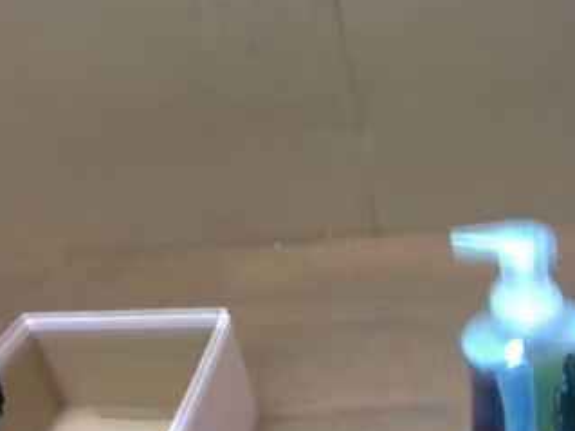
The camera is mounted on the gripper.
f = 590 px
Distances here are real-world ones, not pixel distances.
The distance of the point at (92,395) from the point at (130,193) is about 12 inches.
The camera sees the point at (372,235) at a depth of 27 inches.
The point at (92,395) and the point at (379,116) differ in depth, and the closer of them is the point at (92,395).
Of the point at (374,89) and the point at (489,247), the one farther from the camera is the point at (374,89).
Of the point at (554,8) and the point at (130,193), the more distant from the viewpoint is the point at (130,193).
